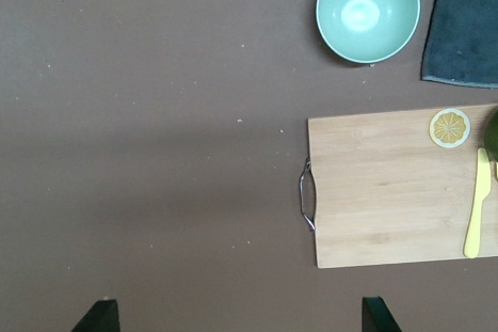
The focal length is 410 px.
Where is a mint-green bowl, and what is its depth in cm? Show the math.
Pixel: (369, 0)
Edges: (316, 9), (419, 9)
Span in the image = 419 - 316 = 103 px
Physical span ≈ 13.4 cm
Distance from the camera = focal length · physical span / span in the image = 410 · 13.4 / 103 = 53.3 cm
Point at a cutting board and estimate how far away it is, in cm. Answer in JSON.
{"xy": [396, 192], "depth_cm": 62.1}
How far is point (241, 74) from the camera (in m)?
0.598
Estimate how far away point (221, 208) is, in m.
0.639
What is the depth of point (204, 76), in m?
0.600
